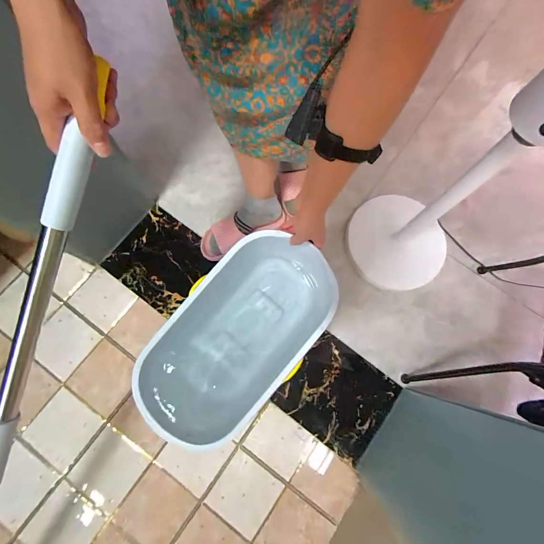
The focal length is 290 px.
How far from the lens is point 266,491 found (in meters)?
0.699

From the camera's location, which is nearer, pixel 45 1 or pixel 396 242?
pixel 45 1

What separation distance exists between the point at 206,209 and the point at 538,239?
1073 mm

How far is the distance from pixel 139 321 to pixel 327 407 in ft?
1.798

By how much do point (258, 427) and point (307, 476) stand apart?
16.1 centimetres

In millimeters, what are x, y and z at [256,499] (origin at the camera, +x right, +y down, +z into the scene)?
(-36, 552, 694)

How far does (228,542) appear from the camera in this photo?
2.174 feet

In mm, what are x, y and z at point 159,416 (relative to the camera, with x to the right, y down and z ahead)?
(-219, 283, 560)

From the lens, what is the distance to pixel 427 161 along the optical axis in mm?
983

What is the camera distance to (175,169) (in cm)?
89.4

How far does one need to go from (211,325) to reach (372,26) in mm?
622

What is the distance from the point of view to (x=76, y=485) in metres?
0.660

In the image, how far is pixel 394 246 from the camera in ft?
2.529

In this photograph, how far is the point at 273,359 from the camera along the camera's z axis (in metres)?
0.707

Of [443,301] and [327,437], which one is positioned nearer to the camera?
[327,437]

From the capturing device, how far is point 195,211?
85.3cm

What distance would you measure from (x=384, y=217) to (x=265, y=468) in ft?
2.359

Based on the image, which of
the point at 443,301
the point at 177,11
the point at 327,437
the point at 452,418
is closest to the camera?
the point at 177,11

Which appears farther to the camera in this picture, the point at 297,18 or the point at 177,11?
the point at 177,11

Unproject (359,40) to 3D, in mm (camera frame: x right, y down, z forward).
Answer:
(88, -232, 288)

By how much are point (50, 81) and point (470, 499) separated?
34.69 inches

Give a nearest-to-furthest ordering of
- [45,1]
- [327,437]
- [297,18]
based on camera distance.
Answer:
[45,1], [297,18], [327,437]

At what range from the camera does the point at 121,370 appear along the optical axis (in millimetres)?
729
